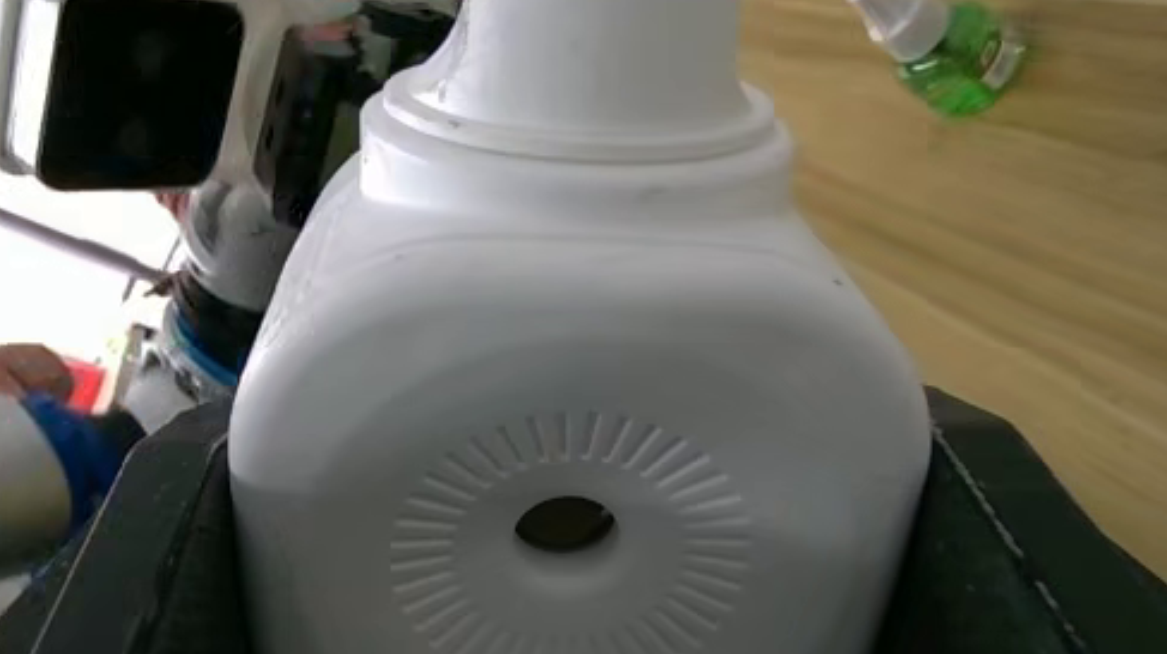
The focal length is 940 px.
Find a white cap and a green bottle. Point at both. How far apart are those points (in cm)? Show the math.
White cap: at (907, 15), depth: about 39.2 cm
Green bottle: at (959, 56), depth: about 40.2 cm
Difference in the image plane: about 3.1 cm
Depth difference = 40.2 - 39.2 = 1.0 cm
Distance = sqrt(difference in the image plane^2 + depth difference^2) = sqrt(3.1^2 + 1.0^2) = 3.3 cm
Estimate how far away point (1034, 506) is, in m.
0.068
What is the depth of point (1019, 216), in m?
0.379
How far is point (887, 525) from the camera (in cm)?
7.4
